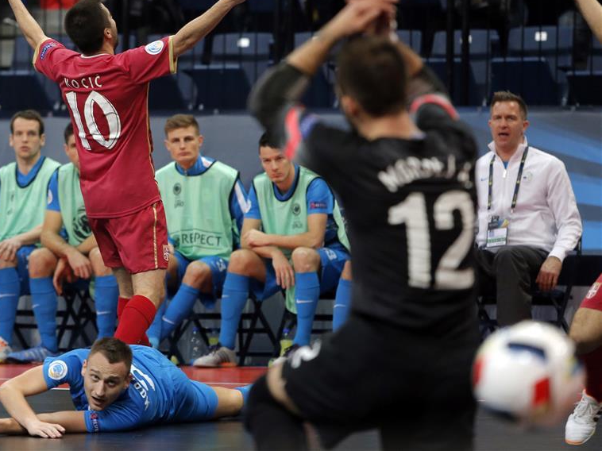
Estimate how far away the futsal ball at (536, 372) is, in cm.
543.4
